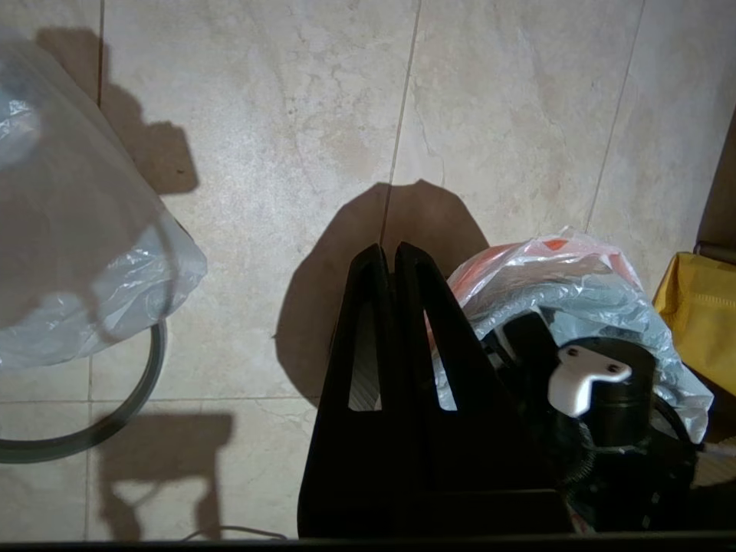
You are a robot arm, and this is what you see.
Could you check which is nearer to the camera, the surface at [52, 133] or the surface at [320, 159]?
surface at [52, 133]

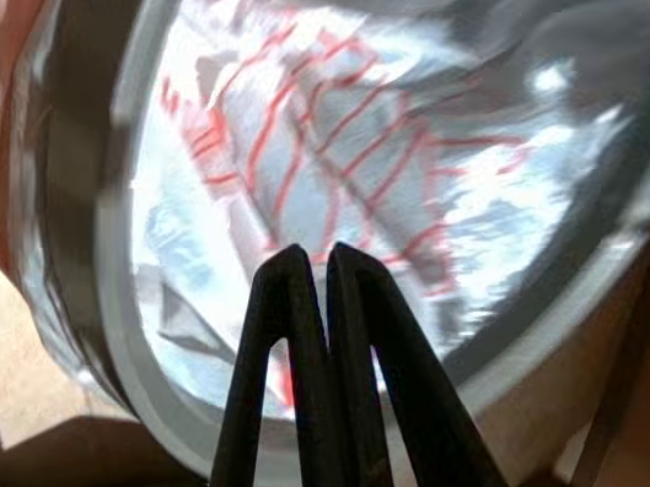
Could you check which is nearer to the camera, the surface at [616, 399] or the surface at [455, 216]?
surface at [455, 216]

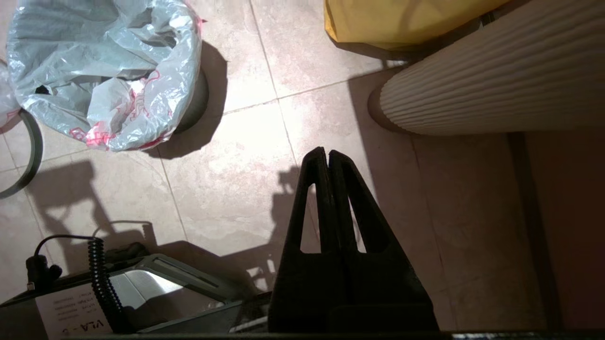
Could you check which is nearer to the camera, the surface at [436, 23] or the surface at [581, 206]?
surface at [436, 23]

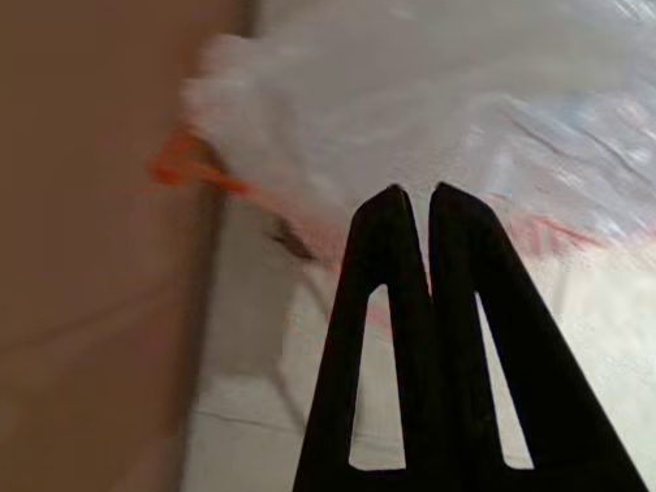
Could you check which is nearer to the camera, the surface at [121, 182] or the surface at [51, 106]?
surface at [51, 106]

